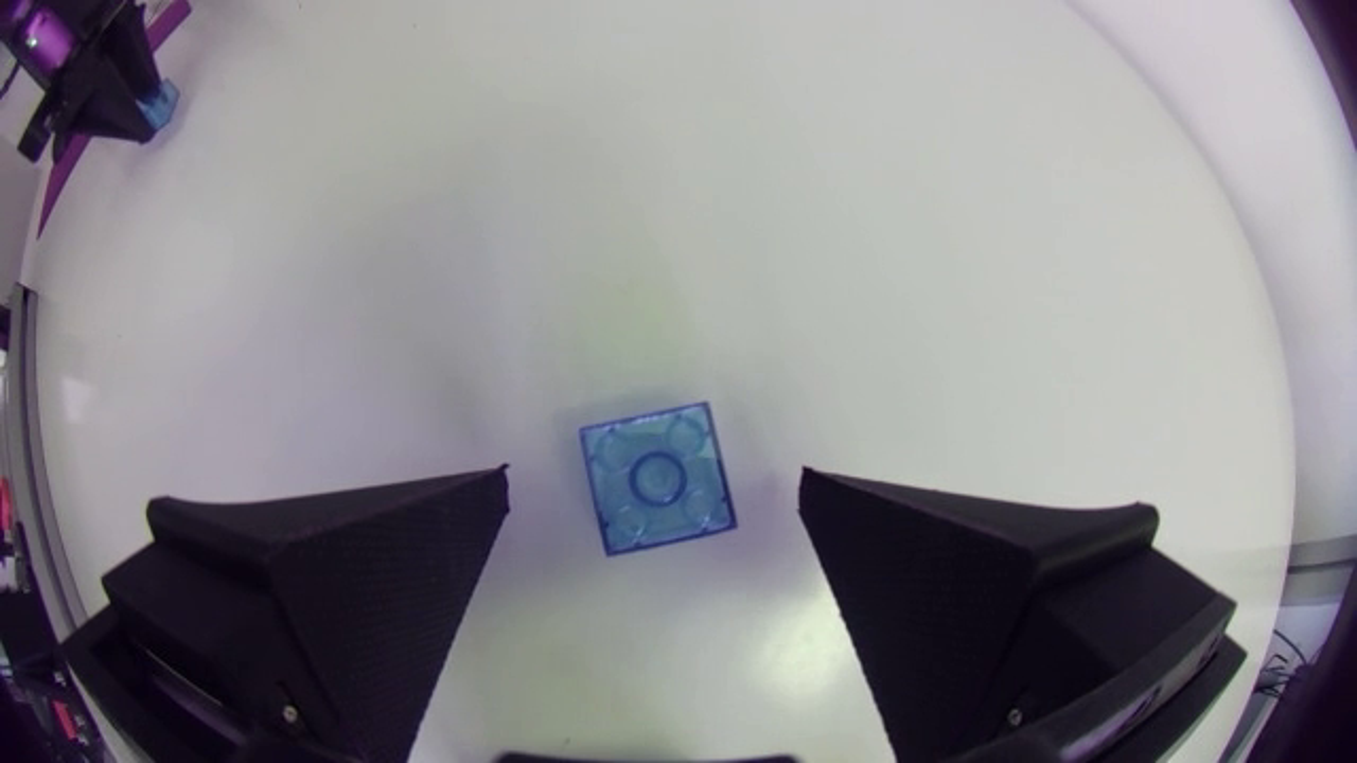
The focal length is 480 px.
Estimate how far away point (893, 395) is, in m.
0.131
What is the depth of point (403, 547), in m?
0.066
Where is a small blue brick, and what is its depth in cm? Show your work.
Location: (651, 454)
Edge pixels: (591, 493), (722, 464)
Size in pixels = sqrt((722 - 591)^2 + (493 - 464)^2) = 134 px
Real size: about 3.0 cm
Depth = focal length * real size / size in pixels = 480 * 3.0 / 134 = 10.7 cm
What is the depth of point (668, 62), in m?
0.161
